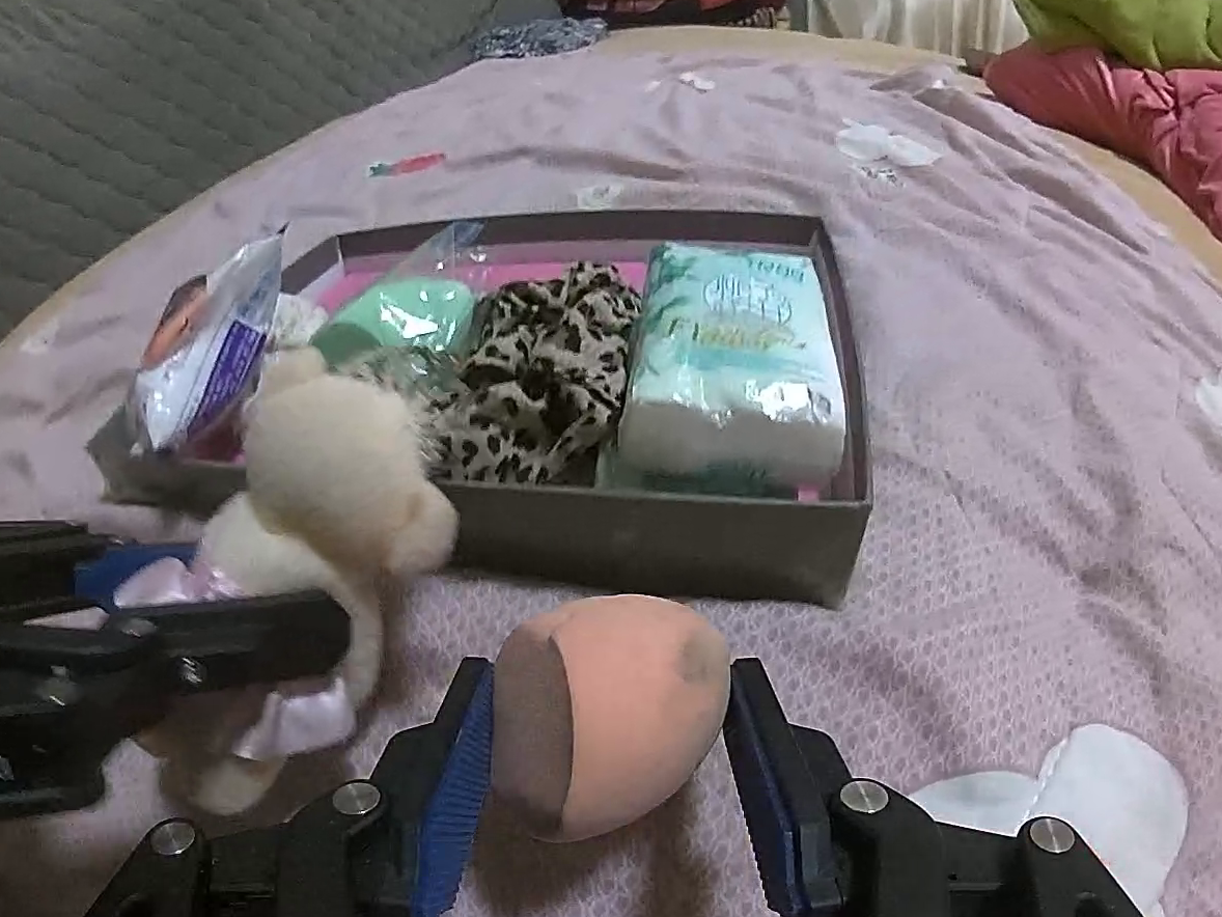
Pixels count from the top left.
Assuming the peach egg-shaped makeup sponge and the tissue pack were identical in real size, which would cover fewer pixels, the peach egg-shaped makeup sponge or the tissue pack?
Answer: The tissue pack
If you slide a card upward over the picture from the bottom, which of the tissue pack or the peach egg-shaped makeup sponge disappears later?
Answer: The tissue pack
